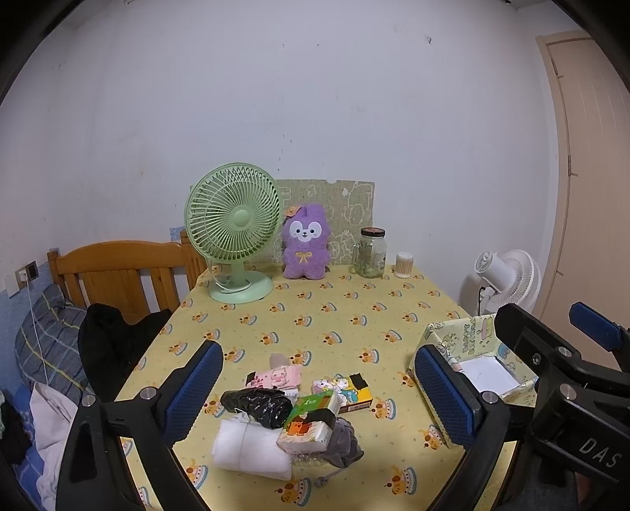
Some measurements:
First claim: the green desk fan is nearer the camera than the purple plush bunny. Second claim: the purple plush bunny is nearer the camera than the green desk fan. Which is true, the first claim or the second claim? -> The first claim
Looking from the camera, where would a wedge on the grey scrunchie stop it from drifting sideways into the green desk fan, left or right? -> Left
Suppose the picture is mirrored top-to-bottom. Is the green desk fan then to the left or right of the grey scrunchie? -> Left
